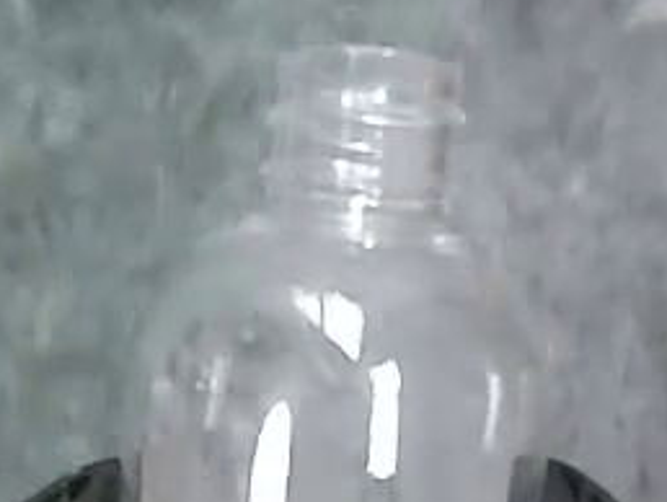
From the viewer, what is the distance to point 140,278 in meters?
0.182

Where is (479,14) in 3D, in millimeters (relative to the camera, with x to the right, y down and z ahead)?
(22, -35, 176)

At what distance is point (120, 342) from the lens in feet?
0.603

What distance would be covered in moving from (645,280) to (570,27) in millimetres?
41

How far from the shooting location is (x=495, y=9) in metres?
0.176

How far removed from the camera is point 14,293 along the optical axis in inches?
7.19

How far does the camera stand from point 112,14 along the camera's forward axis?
177mm

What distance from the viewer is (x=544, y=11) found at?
0.579 ft

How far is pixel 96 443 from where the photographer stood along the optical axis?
0.612ft

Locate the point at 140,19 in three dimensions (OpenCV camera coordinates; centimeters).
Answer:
(-2.9, -3.4, 17.7)

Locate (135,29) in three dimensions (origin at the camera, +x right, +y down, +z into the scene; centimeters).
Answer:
(-2.9, -3.3, 17.7)

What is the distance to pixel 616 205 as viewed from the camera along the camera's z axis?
7.12 inches

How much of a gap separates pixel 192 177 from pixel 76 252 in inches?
0.85

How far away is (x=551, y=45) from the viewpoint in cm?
17.7
